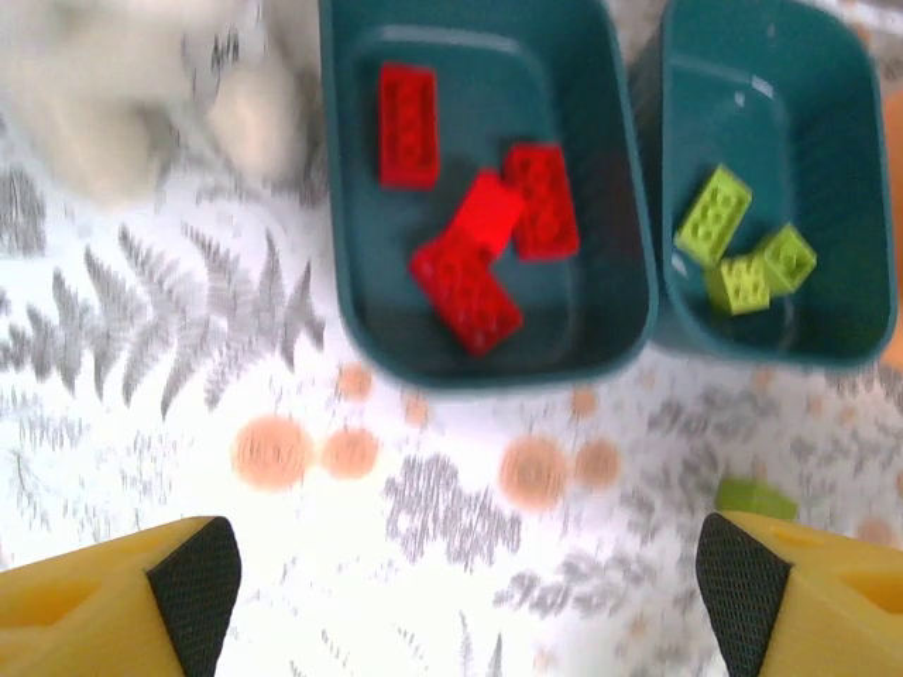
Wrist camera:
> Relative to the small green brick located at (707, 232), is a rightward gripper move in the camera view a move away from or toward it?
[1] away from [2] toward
2
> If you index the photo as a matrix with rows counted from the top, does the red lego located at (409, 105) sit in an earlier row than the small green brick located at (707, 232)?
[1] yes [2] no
1
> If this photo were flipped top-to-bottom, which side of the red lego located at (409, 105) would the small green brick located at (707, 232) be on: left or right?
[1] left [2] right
2
